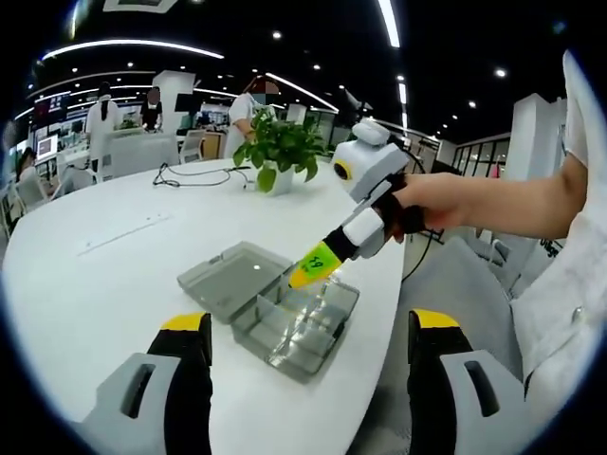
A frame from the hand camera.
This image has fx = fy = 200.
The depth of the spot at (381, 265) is 45.4 centimetres.
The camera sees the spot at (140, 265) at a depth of 27.4 centimetres.
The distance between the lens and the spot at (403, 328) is 28.0 centimetres.
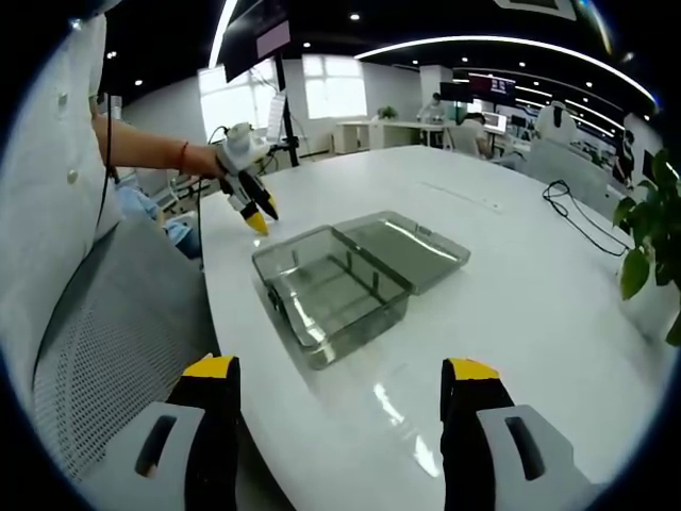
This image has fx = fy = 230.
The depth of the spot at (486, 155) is 171.8 centimetres.
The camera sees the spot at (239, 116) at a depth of 366.9 centimetres.
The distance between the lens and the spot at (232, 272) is 32.6 centimetres.
